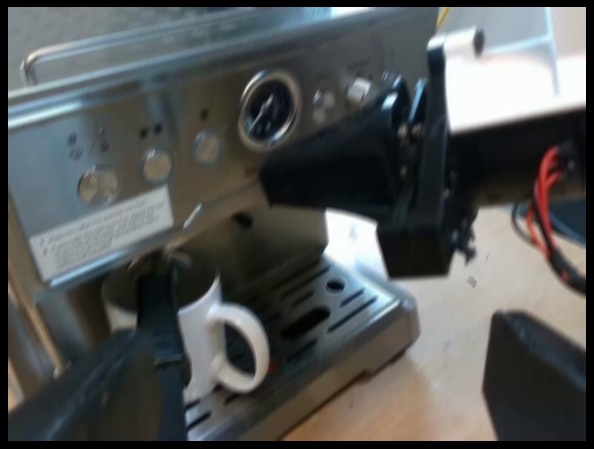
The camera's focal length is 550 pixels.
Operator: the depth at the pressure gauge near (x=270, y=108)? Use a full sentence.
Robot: Looking through the camera, the pressure gauge near (x=270, y=108) is about 31.0 centimeters away.
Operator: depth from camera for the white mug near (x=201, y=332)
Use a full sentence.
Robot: The scene depth at the white mug near (x=201, y=332) is 38.5 centimeters.
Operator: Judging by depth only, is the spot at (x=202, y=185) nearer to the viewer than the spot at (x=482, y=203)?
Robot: No
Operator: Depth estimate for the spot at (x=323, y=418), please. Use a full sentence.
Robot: From the look of it, the spot at (x=323, y=418) is 47.5 centimeters from the camera.
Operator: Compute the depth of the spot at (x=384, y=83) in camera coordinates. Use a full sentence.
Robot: Along the camera's viewing axis, the spot at (x=384, y=83) is 36.7 centimeters out.
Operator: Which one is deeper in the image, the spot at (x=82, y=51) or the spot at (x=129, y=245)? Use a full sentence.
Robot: In terms of distance to the camera, between the spot at (x=129, y=245) and the spot at (x=82, y=51) the larger belongs to the spot at (x=129, y=245).
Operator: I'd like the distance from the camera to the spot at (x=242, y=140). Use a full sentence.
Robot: The spot at (x=242, y=140) lies at roughly 30.3 centimeters from the camera.
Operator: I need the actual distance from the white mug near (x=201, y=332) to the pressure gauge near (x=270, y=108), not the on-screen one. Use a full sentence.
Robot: The real-world distance between the white mug near (x=201, y=332) and the pressure gauge near (x=270, y=108) is approximately 16.7 centimeters.
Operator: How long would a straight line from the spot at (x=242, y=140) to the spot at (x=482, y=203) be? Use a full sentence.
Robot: The direct distance between the spot at (x=242, y=140) and the spot at (x=482, y=203) works out to 14.3 centimeters.
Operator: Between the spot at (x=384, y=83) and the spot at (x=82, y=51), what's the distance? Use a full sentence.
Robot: The estimated distance from the spot at (x=82, y=51) to the spot at (x=384, y=83) is 19.9 centimeters.
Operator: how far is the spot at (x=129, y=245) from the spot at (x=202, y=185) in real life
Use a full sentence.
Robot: A string stretched from the spot at (x=202, y=185) to the spot at (x=129, y=245) would measure 5.0 centimeters.
